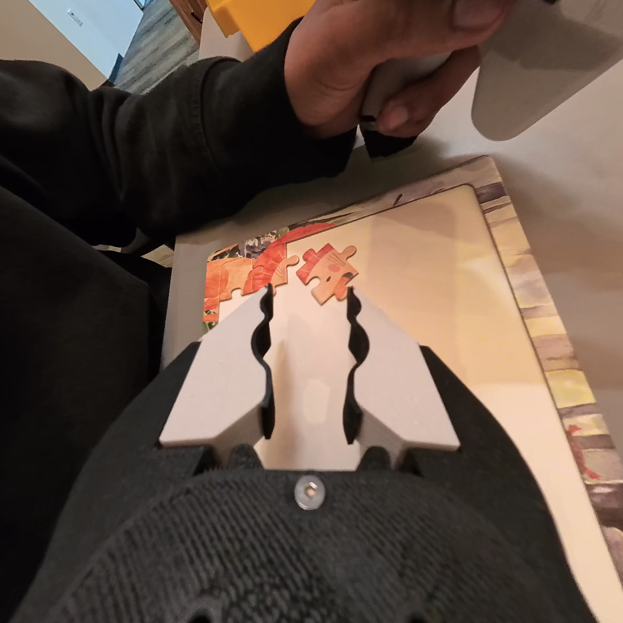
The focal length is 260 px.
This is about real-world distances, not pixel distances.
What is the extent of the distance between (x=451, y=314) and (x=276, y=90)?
0.505 feet

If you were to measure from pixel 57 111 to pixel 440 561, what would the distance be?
35.9 cm

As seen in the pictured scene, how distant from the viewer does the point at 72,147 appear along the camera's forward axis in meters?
0.23

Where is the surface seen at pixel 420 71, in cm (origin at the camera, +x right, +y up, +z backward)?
(5.2, 11.5, -12.6)

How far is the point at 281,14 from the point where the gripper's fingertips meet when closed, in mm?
329

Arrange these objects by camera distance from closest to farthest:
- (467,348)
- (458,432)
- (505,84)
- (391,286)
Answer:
(458,432), (505,84), (467,348), (391,286)

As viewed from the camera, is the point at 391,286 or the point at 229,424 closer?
the point at 229,424

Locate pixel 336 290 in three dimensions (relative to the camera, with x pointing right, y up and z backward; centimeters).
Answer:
(1.6, 1.3, -17.0)

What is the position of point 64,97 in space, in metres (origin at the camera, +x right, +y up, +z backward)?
(-0.211, 0.183, -0.223)

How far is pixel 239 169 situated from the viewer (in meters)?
0.19

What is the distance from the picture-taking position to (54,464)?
0.522 feet

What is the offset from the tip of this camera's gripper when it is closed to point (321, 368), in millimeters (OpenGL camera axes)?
(6, -49, -5)

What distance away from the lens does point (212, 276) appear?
0.733 feet

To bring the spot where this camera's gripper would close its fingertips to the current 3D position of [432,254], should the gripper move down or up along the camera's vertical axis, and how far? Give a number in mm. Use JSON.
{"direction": "up", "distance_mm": 19}

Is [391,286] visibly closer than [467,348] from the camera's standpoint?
No

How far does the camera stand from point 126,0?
3128 mm

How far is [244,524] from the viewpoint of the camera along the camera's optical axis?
0.05 metres

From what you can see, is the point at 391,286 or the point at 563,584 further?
the point at 391,286

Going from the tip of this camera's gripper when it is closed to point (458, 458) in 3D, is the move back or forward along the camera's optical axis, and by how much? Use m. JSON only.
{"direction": "back", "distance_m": 0.093}

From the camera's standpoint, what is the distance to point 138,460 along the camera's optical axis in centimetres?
5.8

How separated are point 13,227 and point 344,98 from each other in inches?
8.78

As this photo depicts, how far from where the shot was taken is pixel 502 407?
0.383 ft

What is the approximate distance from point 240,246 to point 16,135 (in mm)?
187

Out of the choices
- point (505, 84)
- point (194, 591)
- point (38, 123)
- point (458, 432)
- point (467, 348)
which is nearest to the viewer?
point (194, 591)

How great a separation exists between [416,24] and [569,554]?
0.19m

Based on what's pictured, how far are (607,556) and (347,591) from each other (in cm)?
12.0

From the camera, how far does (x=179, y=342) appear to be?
215mm
